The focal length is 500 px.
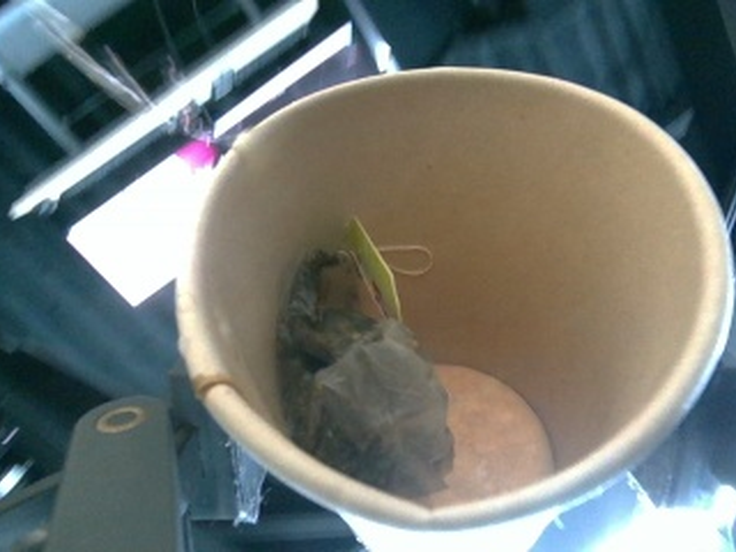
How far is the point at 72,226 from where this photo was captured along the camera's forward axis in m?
1.91

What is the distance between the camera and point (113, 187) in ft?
6.14

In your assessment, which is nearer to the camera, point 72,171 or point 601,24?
point 72,171

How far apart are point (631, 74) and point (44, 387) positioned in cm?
224.6

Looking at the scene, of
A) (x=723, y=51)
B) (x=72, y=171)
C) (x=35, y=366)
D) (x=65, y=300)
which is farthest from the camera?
(x=65, y=300)

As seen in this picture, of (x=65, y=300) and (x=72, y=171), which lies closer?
(x=72, y=171)

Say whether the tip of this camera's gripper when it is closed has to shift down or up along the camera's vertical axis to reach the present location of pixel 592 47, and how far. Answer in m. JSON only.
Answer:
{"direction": "up", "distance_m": 0.906}

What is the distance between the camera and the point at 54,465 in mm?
1138

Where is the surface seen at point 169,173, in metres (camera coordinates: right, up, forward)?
(-0.727, 0.376, 1.862)

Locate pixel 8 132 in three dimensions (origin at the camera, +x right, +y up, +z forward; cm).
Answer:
(-125.0, 50.1, 177.9)

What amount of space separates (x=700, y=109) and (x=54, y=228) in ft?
8.52

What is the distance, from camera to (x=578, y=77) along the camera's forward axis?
195.2cm

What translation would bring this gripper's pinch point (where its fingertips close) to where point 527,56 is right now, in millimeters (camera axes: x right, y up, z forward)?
(609, 859, 1796)

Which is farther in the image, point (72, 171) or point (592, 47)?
point (592, 47)

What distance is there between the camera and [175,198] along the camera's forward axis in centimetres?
188.4

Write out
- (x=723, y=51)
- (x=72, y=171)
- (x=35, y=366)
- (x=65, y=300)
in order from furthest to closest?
1. (x=65, y=300)
2. (x=723, y=51)
3. (x=72, y=171)
4. (x=35, y=366)

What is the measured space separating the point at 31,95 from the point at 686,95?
2457 millimetres

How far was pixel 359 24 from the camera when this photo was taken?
1783 millimetres

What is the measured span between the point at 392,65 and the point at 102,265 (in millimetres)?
1318

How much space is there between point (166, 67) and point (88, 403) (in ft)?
4.14

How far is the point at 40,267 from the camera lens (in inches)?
78.69

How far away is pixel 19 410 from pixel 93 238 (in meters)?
0.91

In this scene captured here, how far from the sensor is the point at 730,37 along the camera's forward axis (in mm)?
1765

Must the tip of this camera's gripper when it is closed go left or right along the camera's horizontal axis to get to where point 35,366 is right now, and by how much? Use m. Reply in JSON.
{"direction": "left", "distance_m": 0.772}

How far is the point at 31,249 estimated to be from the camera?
6.447 feet

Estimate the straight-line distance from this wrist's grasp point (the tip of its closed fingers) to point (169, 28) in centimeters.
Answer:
207.4

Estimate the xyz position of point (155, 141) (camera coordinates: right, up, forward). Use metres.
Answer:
(-0.739, 0.470, 1.769)
